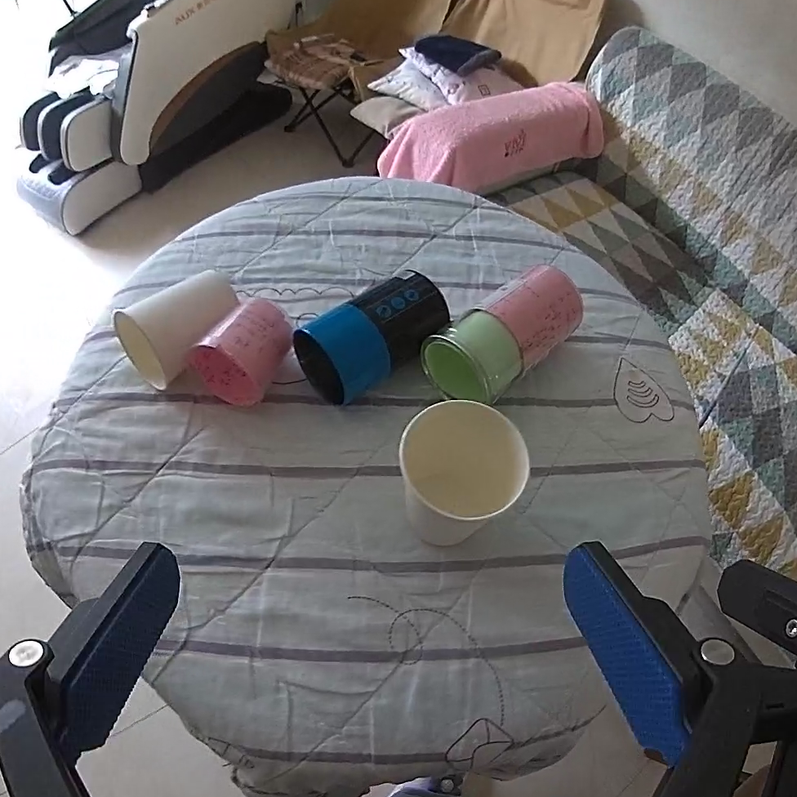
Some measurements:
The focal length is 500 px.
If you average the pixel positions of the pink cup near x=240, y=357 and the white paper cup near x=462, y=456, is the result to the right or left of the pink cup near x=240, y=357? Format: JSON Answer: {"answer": "right"}
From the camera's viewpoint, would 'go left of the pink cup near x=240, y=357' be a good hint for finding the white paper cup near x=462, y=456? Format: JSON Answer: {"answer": "no"}
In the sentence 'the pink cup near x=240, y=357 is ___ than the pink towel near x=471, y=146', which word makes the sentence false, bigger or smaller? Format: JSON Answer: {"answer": "bigger"}
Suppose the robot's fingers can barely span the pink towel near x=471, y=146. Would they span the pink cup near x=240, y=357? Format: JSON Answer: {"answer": "yes"}
